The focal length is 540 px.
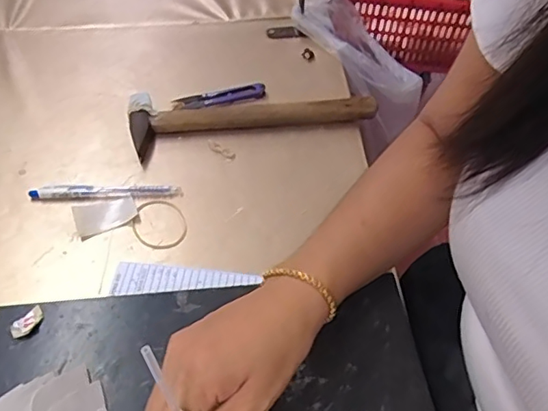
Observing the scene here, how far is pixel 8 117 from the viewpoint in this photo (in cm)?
56.2

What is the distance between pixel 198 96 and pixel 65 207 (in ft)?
0.63

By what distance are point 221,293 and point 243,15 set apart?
1.354 feet

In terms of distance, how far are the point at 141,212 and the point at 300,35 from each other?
1.038 feet

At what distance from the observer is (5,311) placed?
39.3 centimetres

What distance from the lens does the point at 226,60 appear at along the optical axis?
0.64 m

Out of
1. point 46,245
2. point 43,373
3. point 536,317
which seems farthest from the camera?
point 46,245

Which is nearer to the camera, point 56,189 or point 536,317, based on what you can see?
point 536,317

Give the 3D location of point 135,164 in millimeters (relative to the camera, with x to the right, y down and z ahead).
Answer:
(-135, -40, 522)

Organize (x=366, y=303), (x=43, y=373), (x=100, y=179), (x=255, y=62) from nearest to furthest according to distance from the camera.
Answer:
(x=43, y=373) < (x=366, y=303) < (x=100, y=179) < (x=255, y=62)

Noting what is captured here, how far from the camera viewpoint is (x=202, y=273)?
445mm

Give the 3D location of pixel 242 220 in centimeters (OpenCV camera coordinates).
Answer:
(-2.9, 1.4, 48.5)

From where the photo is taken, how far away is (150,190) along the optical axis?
49.7cm

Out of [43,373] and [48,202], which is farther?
[48,202]

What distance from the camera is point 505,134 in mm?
252

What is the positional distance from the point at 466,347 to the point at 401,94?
1.334ft

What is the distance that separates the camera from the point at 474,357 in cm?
36.8

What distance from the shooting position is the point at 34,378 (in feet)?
1.18

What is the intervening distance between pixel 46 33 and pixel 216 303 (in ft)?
1.47

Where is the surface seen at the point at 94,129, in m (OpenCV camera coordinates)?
(-0.186, -0.078, 0.551)

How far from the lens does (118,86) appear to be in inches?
23.47

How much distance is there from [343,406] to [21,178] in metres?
0.36

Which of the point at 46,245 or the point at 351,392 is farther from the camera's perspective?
the point at 46,245
